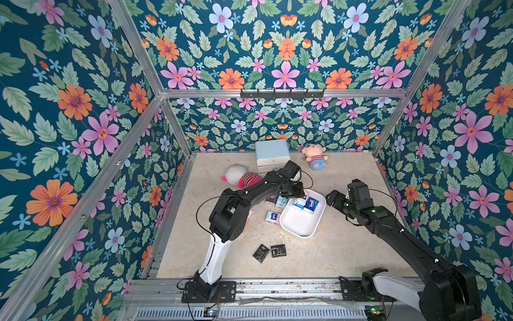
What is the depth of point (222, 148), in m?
1.248
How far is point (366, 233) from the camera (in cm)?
89.7
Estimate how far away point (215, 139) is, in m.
1.191
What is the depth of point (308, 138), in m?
1.190
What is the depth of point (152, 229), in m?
0.929
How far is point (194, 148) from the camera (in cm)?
125.1
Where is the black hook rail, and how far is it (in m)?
(258, 95), 0.939 m
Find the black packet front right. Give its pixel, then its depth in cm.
(277, 250), 83.3 cm
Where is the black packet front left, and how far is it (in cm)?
(262, 251), 83.0 cm
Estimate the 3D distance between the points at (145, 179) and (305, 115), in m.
0.849
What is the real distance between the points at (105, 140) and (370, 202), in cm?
91.9
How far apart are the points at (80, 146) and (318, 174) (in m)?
0.995
